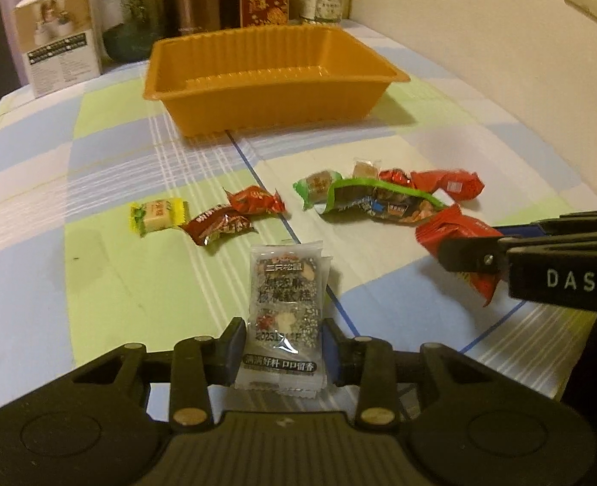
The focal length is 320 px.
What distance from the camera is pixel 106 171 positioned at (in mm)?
270

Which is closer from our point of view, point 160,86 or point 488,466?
point 488,466

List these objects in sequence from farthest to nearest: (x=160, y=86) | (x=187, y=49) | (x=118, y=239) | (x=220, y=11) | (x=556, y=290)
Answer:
(x=220, y=11) → (x=187, y=49) → (x=160, y=86) → (x=118, y=239) → (x=556, y=290)

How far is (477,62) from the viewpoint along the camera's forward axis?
45.5 centimetres

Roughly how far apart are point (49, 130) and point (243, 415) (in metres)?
0.45

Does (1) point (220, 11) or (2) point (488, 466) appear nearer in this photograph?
(2) point (488, 466)

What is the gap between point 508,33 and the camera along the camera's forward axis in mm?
367

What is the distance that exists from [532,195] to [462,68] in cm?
34.1

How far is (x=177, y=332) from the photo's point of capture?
0.18m

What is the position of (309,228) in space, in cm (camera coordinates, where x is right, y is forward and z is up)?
(0.8, 24.4, 1.1)

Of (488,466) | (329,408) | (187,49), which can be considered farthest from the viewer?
(187,49)

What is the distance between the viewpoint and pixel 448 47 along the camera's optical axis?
497 millimetres

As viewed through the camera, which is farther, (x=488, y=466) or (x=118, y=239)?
(x=118, y=239)

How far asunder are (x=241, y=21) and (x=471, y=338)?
634 millimetres

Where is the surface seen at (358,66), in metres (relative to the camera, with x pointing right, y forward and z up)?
(0.080, 0.369, 0.230)

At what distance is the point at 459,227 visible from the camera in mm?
161

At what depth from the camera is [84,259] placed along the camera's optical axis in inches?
8.12

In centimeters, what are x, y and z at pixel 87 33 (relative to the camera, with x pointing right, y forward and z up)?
(-33.8, 35.1, 34.4)

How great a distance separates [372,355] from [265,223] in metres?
0.17

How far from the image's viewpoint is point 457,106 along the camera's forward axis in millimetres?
417

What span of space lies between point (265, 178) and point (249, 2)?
1.507 feet

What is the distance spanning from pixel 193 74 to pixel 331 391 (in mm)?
425

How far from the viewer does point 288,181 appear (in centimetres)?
27.6
